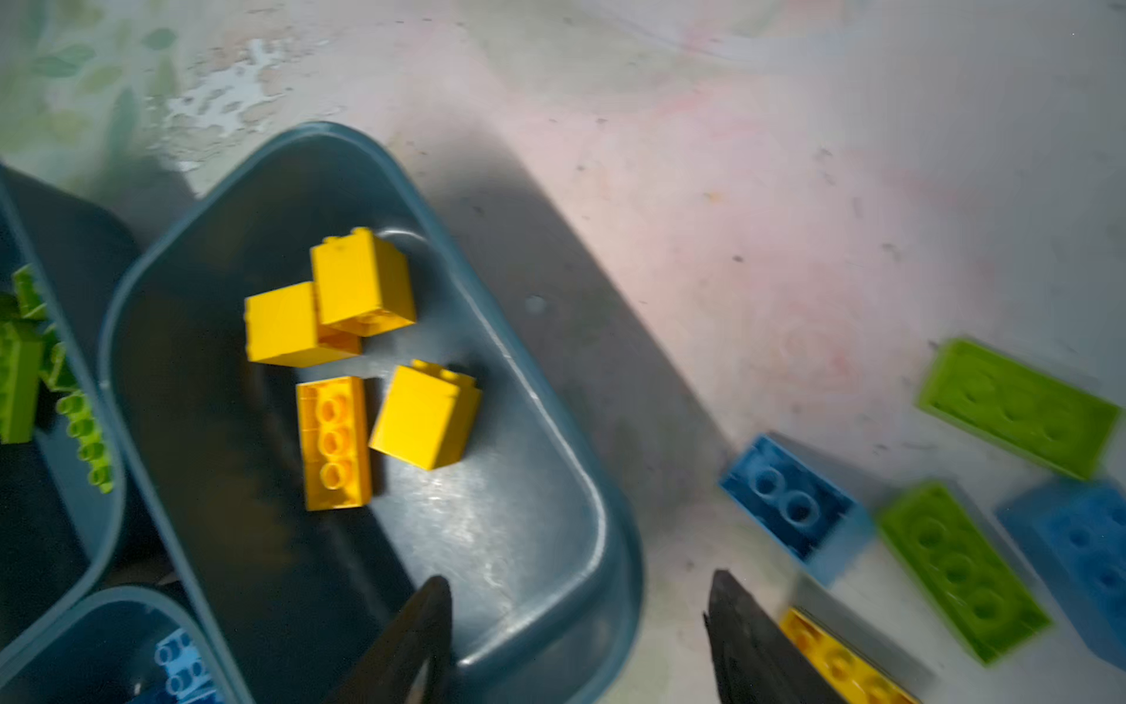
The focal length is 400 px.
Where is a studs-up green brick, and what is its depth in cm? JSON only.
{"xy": [975, 590], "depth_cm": 16.6}
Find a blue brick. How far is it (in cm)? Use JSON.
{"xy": [823, 526], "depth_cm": 16.3}
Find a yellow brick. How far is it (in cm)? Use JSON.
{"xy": [428, 412], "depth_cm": 18.2}
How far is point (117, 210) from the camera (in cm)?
26.5
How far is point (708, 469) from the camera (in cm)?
19.5
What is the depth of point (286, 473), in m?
0.22
